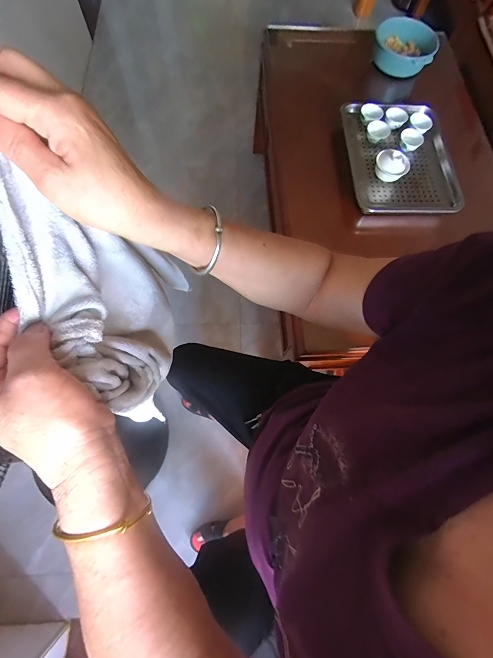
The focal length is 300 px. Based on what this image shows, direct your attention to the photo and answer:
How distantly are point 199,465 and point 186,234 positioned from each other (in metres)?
0.961

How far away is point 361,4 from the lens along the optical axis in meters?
1.557

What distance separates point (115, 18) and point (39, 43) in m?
0.626

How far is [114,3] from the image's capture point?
1567 mm

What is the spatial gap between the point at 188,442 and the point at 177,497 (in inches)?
6.96

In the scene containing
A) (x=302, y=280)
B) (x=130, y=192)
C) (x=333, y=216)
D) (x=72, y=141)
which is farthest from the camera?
(x=333, y=216)

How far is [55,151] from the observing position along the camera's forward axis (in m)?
0.186

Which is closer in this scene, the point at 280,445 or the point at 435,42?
the point at 280,445

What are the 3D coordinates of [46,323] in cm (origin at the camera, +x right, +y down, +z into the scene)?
(-15.5, -0.4, 22.9)

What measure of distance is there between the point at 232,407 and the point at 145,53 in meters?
2.084

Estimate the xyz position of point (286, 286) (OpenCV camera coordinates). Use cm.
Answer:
(4.5, -4.7, 32.7)

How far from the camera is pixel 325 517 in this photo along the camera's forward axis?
222 millimetres

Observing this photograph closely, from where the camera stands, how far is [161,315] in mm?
361

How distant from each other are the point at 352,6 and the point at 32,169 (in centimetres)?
228.6

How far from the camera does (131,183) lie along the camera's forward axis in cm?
20.5

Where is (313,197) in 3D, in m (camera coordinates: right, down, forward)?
(0.189, -0.375, 0.842)

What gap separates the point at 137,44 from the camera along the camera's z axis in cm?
164.6

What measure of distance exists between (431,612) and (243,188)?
144.8 centimetres

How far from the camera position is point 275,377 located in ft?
1.901

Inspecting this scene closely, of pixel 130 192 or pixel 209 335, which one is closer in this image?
pixel 130 192

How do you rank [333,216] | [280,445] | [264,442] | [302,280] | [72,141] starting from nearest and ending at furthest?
[72,141] → [302,280] → [280,445] → [264,442] → [333,216]

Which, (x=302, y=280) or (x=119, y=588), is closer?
(x=119, y=588)

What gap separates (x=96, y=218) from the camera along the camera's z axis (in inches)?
8.26
